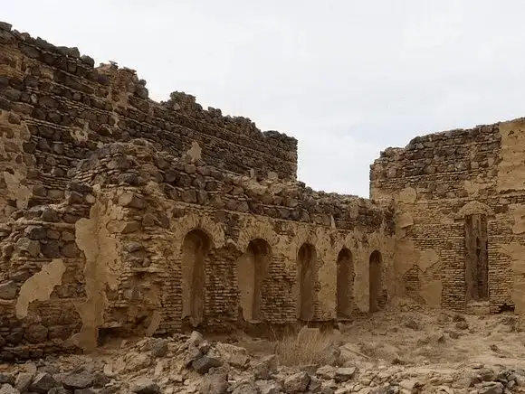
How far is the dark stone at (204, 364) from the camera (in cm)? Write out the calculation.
Opposite edges: (193, 370), (219, 357)
Actual size ≈ 34.8 cm
Size in the image = √((219 - 193)² + (370 - 357)²) = 29 px
Focal length ≈ 630 px
Depth = focal length · actual size / size in the image = 630 · 34.8 / 29 = 756.0 cm
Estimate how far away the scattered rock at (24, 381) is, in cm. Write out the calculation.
Opposite edges: (31, 372), (20, 393)
Actual size ≈ 25.7 cm
Size in the image = √((31 - 20)² + (393 - 372)²) = 24 px
Depth = focal length · actual size / size in the image = 630 · 25.7 / 24 = 674.6 cm
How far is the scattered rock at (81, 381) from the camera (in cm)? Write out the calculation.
Opposite edges: (63, 384), (95, 377)
Actual size ≈ 35.4 cm
Size in the image = √((95 - 63)² + (384 - 377)²) = 33 px
Depth = focal length · actual size / size in the image = 630 · 35.4 / 33 = 675.8 cm
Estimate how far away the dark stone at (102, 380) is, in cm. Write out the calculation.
Opposite edges: (92, 382), (109, 382)
Actual size ≈ 18.8 cm
Size in the image = 109 - 92 = 17 px
Depth = focal length · actual size / size in the image = 630 · 18.8 / 17 = 696.7 cm
